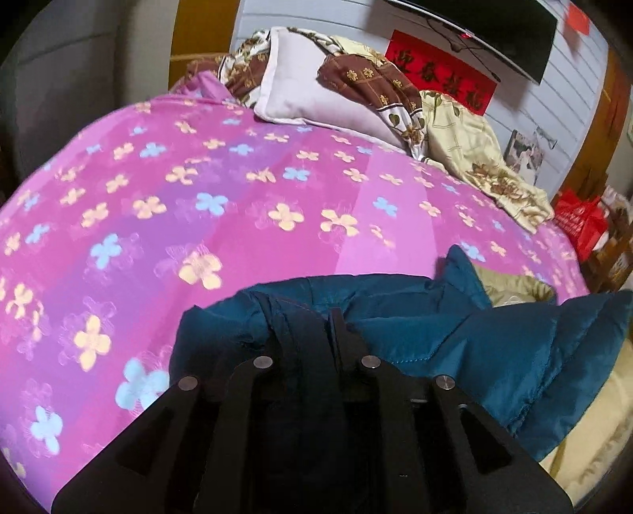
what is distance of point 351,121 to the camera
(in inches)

Roughly 19.9 inches

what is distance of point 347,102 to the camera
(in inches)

Roughly 18.7 inches

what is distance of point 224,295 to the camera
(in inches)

Roughly 6.8 inches

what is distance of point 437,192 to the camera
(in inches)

Roughly 16.1 inches

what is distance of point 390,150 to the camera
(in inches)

Roughly 19.9 inches

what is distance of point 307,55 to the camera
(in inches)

Roughly 17.7 inches

